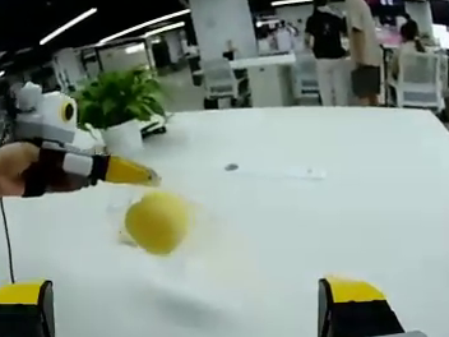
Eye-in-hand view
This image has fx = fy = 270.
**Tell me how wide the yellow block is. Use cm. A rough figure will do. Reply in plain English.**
I'd estimate 8 cm.

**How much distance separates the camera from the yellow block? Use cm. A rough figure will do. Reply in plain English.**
30 cm, roughly.

